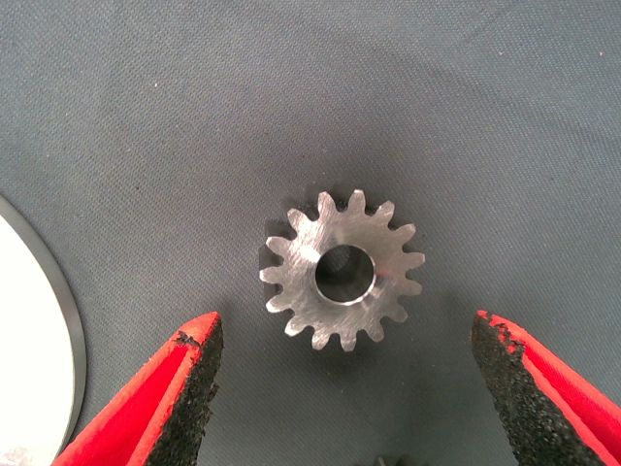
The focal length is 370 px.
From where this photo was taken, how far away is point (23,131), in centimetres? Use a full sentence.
The camera is separated from point (23,131) by 9.7 centimetres.

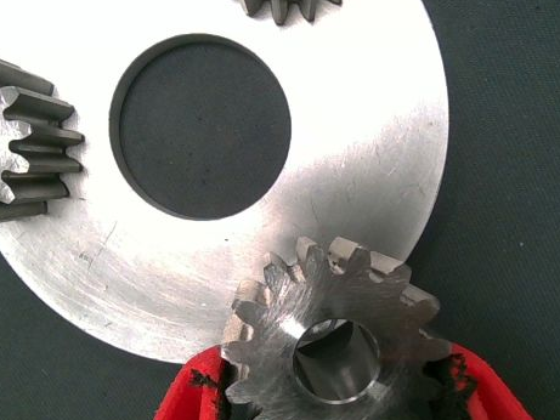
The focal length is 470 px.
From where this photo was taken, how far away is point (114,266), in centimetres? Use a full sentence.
The camera is separated from point (114,266) by 13.2 centimetres.

